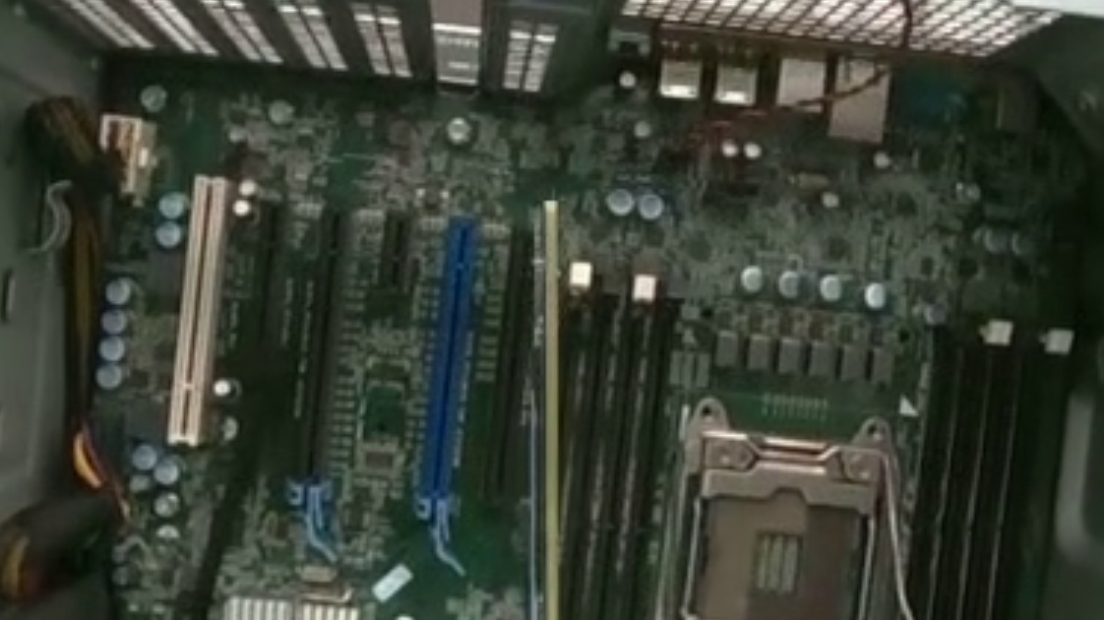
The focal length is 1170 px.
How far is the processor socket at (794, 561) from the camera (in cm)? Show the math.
Physical span ~ 7.6 cm
Edges: (671, 548), (897, 573)
Apparent span = sqrt((897 - 671)**2 + (573 - 548)**2) = 227 px
Depth = focal length * physical span / apparent span = 1170 * 7.6 / 227 = 39.2 cm
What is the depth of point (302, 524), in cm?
38.8
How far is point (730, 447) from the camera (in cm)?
38.4
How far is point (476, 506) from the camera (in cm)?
38.8
